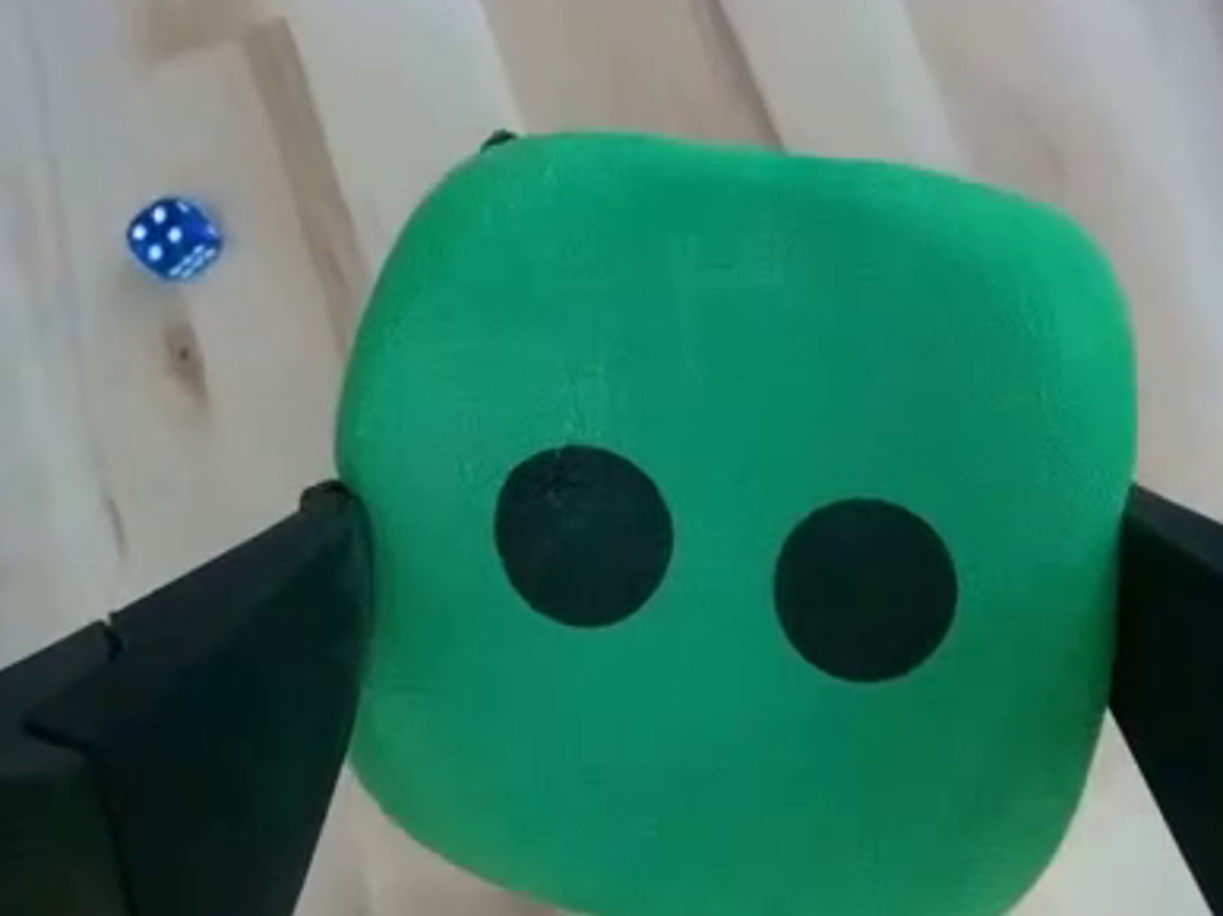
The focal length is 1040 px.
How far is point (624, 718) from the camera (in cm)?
10.0
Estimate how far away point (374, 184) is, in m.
0.233
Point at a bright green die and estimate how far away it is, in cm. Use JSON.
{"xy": [737, 402], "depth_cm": 9.7}
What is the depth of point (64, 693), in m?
0.064
